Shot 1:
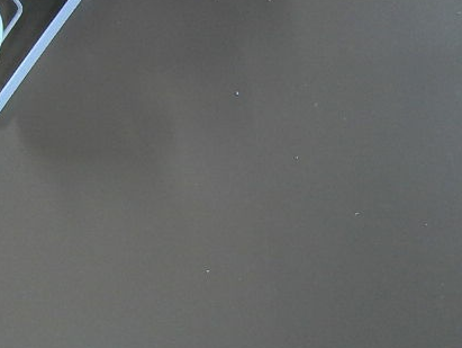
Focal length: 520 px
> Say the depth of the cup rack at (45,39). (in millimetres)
401
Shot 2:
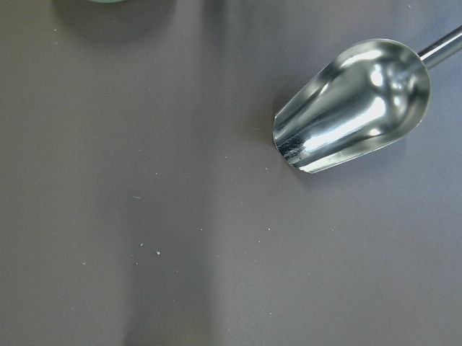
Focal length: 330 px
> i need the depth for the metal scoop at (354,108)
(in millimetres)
312
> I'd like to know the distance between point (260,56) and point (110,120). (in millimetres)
170
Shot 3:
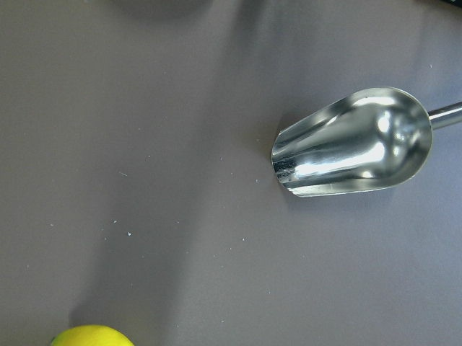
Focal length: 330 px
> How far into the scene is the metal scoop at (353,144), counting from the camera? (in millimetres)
319
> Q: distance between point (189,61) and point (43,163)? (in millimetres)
184
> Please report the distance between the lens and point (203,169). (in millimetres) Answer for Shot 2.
346
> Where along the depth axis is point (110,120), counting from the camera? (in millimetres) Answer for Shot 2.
350
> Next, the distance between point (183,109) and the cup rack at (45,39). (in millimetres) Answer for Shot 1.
119
